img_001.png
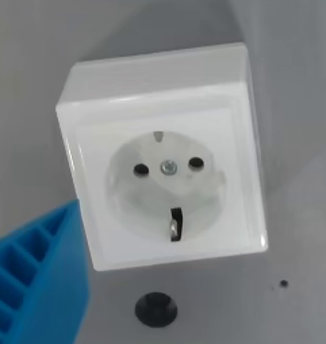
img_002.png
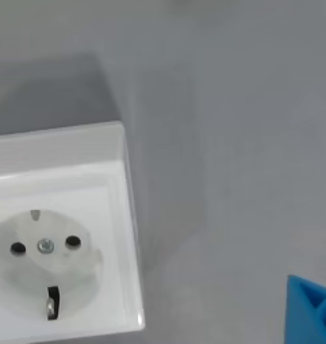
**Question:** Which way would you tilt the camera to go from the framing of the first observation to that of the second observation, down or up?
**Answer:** up

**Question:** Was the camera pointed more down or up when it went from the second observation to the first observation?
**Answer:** down

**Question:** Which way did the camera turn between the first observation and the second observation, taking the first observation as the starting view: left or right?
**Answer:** right

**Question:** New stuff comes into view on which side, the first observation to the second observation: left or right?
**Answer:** right

